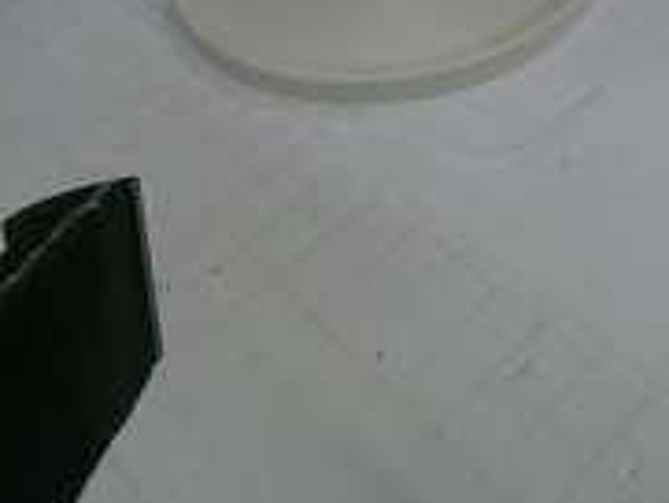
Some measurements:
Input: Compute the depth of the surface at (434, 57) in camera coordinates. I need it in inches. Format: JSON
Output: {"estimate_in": 12.4}
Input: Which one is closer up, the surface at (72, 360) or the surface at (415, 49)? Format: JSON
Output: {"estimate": "surface at (72, 360)"}
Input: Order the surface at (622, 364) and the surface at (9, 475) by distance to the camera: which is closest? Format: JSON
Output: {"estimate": "surface at (9, 475)"}
